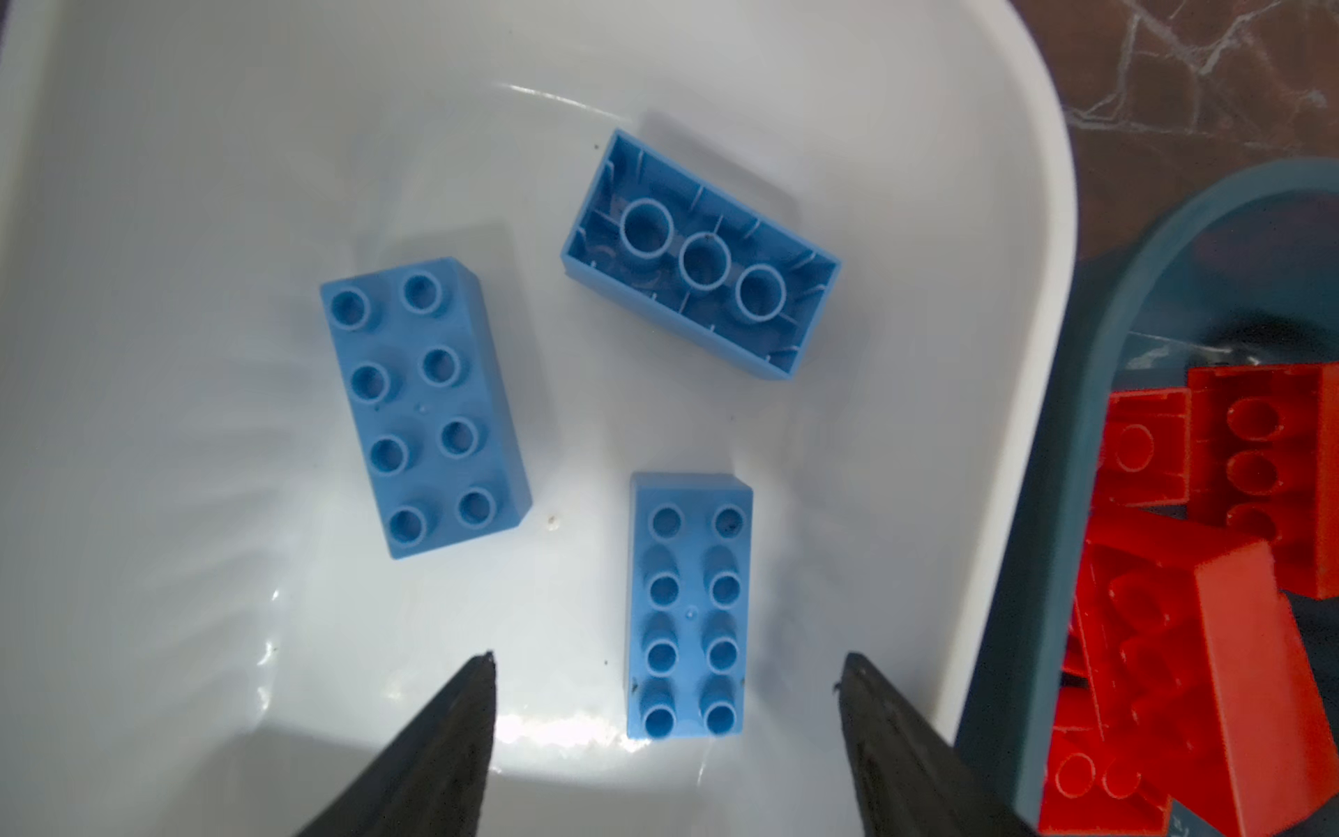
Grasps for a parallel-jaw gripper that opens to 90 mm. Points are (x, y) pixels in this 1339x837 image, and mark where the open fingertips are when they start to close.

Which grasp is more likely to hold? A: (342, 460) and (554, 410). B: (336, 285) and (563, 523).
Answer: A

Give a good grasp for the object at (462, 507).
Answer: [[347, 427], [536, 387]]

